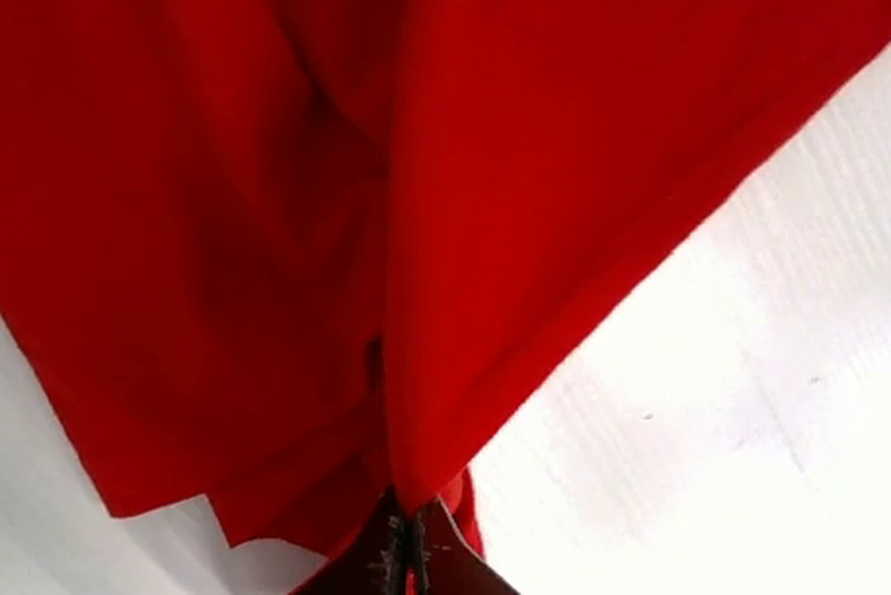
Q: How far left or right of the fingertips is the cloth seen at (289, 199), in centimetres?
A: From here, 3.3 cm left.
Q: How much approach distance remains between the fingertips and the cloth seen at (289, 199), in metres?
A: Around 0.101 m to go.
